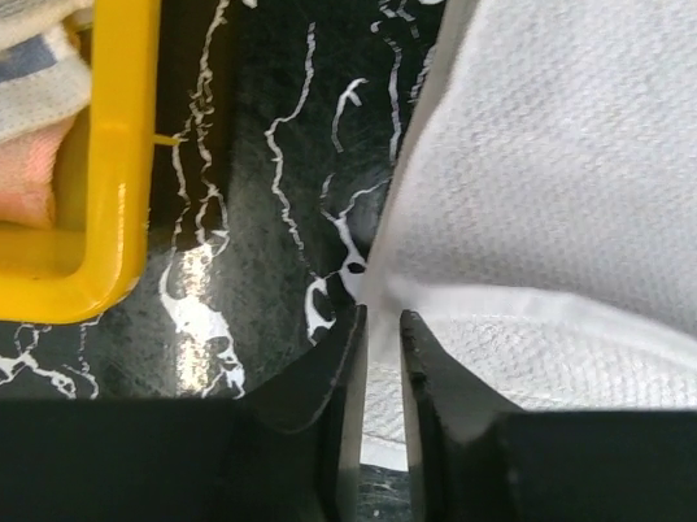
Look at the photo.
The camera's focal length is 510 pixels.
Estimate the distance from the camera to the pink towel located at column 14, row 170. Roughly is fine. 15 cm.
How far does the yellow tray located at column 64, row 274 sit to either side of the jaws? Roughly is fine. 8 cm left.
Right or left: which way to slide the gripper toward the pink towel located at column 14, row 170? Left.
